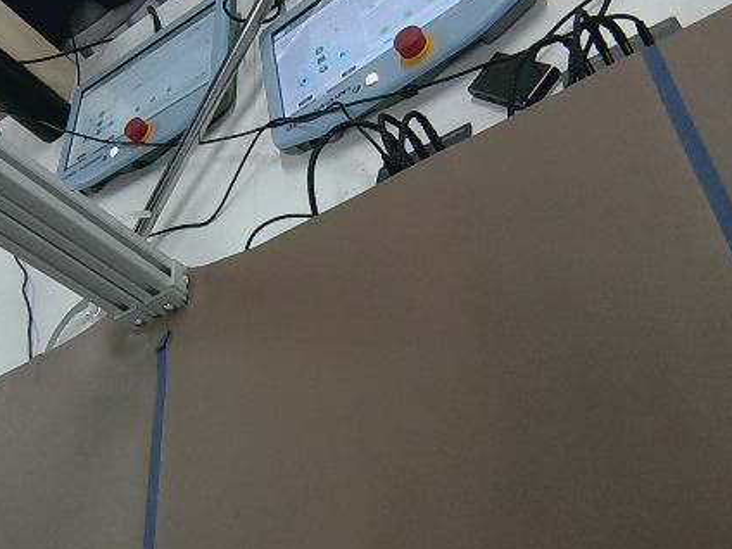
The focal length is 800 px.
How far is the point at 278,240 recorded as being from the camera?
1.989ft

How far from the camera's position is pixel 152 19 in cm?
118.8

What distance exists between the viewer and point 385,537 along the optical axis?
43.4 centimetres

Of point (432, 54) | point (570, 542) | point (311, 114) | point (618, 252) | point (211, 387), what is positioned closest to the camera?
point (570, 542)

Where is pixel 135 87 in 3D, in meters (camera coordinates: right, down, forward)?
(-0.309, -0.251, 1.057)

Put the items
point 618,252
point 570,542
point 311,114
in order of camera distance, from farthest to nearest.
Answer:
point 311,114 > point 618,252 > point 570,542

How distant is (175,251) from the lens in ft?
2.84

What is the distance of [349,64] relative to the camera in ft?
2.64

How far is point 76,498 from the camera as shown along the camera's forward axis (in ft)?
1.93

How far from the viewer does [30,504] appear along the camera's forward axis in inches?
24.19

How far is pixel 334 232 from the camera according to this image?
1.896ft

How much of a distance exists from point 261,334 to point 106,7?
1.10 m

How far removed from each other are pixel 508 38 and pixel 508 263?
330 millimetres

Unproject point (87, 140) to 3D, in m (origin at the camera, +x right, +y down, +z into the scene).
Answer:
(-0.374, -0.179, 1.053)

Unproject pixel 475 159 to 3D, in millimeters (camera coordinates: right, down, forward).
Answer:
(73, -77, 538)

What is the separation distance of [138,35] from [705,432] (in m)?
1.05

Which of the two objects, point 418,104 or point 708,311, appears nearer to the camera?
point 708,311

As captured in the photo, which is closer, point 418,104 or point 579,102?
point 579,102

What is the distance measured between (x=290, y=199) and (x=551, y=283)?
0.40 meters

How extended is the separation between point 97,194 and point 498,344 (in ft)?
2.38

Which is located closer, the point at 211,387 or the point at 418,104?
the point at 211,387

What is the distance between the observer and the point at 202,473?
531 millimetres

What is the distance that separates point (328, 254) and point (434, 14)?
1.041 ft
